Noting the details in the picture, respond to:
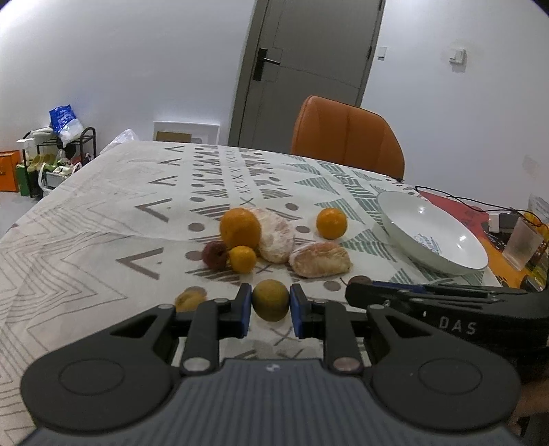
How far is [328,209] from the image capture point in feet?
0.988

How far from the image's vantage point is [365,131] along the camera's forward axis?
857 millimetres

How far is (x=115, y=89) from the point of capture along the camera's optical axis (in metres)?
1.303

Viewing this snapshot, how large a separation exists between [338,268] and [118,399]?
9.17 inches

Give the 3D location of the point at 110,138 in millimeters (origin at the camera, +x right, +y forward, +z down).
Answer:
(-1156, 1474, -646)

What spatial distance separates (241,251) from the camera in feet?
0.732

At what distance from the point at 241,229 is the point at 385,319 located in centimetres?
17.2

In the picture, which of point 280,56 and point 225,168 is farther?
point 280,56

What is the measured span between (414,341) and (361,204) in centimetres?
37.9

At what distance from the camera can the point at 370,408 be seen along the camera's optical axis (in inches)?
1.65

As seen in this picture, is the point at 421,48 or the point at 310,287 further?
the point at 421,48

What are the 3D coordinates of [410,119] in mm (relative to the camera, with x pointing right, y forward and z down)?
(770, 1179, -610)

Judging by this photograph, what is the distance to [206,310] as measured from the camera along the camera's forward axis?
3.62 inches

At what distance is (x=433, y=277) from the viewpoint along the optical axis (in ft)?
0.922

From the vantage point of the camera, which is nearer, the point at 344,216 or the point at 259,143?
the point at 344,216

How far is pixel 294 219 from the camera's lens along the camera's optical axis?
327 millimetres

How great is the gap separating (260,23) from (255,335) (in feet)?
5.823

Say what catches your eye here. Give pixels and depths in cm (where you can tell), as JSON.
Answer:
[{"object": "white plate", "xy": [446, 261], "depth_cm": 25.0}, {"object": "dark red fruit", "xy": [214, 254], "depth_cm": 21.6}, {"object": "plastic cup", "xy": [522, 244]}, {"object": "yellowish fruit", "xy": [190, 298], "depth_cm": 16.3}, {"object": "patterned tablecloth", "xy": [103, 213], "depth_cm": 24.6}, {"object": "orange chair", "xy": [347, 137], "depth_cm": 85.9}]
